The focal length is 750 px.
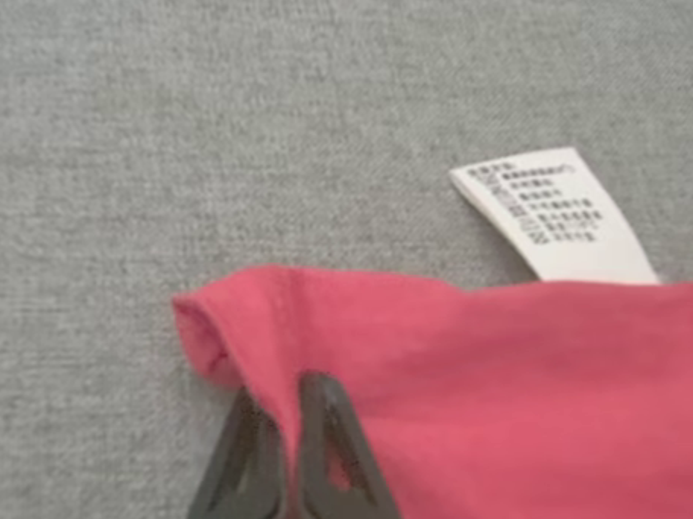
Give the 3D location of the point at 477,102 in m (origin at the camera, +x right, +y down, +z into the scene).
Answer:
(0.024, -0.029, 0.145)

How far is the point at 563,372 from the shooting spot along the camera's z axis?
0.11 metres

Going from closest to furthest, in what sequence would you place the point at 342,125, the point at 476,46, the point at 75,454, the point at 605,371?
the point at 75,454 → the point at 605,371 → the point at 342,125 → the point at 476,46

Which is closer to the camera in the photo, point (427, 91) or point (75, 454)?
point (75, 454)

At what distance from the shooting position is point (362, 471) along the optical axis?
0.08 metres

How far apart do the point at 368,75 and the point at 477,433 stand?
7.2cm

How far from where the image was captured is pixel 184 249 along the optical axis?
11.2 centimetres

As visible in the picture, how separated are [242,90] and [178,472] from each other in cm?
7.0

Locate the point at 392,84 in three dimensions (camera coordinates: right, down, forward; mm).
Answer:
(8, -32, 143)

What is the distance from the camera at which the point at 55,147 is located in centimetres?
11.8

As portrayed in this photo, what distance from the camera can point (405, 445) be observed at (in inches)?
3.93

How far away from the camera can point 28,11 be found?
0.439 feet

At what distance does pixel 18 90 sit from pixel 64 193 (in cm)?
2.3

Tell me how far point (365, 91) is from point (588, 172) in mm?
42

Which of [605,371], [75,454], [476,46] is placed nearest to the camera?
[75,454]

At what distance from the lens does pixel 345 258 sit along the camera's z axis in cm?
11.8

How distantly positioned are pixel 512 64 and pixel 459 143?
27 millimetres

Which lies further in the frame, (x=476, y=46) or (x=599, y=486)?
(x=476, y=46)

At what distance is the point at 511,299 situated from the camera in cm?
11.3

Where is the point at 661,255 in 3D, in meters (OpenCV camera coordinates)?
(0.055, 0.000, 0.134)

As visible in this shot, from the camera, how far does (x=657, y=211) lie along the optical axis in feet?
0.46

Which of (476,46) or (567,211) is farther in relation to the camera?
(476,46)

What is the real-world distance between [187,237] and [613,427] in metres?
0.07
